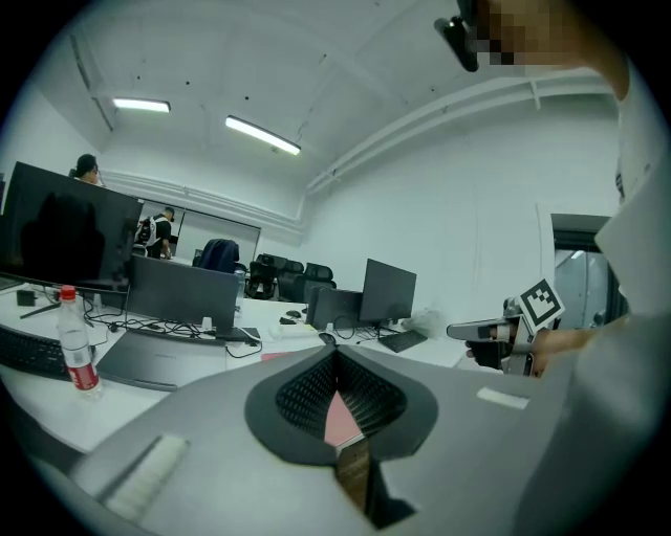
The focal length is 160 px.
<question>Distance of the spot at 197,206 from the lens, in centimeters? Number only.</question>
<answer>257.5</answer>
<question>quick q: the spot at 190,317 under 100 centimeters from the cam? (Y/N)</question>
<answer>Y</answer>
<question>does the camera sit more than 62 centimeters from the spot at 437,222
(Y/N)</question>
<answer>Y</answer>
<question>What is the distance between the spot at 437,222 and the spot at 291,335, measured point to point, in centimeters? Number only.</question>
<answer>154.0</answer>
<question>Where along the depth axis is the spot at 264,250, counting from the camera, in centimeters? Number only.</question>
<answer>350.7</answer>
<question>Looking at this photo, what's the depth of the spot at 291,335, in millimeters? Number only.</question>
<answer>705</answer>
